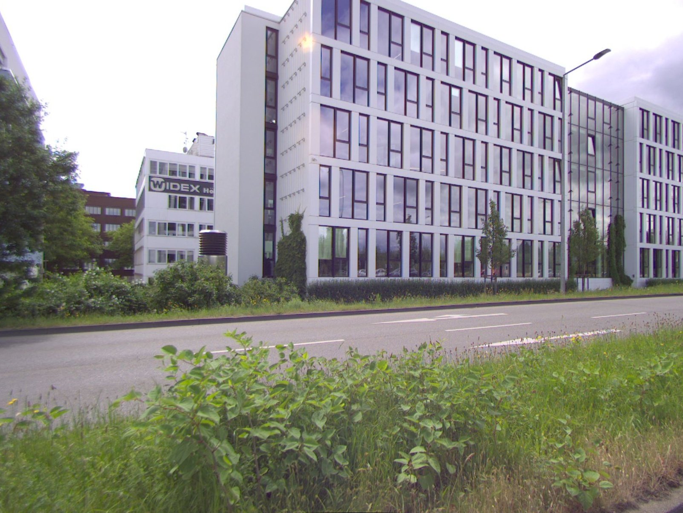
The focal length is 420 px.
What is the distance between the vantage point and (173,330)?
934 centimetres

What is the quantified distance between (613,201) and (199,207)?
5620 centimetres

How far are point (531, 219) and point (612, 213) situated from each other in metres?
15.1

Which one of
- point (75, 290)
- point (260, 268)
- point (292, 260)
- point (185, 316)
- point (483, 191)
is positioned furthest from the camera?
point (483, 191)

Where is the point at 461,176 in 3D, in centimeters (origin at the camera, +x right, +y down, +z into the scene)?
(889, -566, 3081)

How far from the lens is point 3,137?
920 cm

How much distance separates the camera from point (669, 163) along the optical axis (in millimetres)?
46331

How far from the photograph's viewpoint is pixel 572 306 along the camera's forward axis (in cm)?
1443

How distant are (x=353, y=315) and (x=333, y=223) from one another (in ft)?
47.1

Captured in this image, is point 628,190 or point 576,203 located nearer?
point 576,203

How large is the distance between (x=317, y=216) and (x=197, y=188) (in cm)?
3625

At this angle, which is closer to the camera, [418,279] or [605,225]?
[418,279]

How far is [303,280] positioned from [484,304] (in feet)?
42.2

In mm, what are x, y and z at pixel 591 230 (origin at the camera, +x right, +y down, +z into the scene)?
(18173, -1841, 29814)

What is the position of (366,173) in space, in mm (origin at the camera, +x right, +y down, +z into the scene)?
(1598, -5098, 26988)

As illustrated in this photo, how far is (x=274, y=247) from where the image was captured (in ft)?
98.8

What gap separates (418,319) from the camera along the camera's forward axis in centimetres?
1111

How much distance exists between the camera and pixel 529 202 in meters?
34.8

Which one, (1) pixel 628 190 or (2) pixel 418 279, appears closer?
(2) pixel 418 279

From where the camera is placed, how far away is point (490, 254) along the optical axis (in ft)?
84.4

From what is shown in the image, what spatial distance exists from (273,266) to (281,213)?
3.52 meters

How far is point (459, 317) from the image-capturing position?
37.4 feet

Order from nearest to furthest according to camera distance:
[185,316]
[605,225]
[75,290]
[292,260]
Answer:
[185,316] → [75,290] → [292,260] → [605,225]
